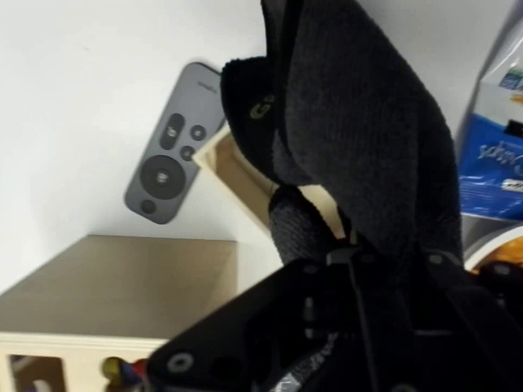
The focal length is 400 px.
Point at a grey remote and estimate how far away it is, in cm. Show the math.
Location: (192, 118)
Edges: (145, 217), (215, 71)
Size in pixels = √((215 − 145)² + (217 − 71)²) = 162 px
Actual size ≈ 13.9 cm
Distance = focal length × actual size / size in pixels = 400 × 13.9 / 162 = 34.3 cm
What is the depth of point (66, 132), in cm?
33.5
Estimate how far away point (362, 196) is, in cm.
13.6
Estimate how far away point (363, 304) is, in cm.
9.7
